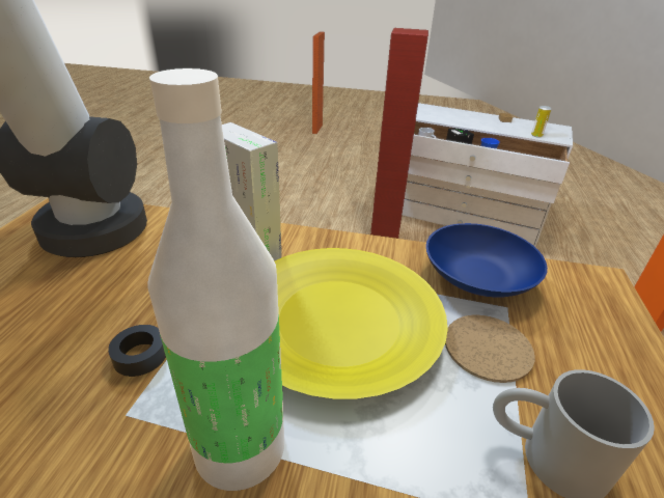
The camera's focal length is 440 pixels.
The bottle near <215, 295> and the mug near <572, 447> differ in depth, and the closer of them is the bottle.
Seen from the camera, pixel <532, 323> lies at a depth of 20.0 inches.
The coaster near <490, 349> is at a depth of 18.4 inches.
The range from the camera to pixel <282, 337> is 18.5 inches.
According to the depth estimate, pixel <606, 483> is 12.9 inches from the camera.
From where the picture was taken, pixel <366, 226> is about 94.5 inches away.
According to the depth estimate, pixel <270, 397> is 12.0 inches from the camera.
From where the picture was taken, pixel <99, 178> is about 21.2 inches away.
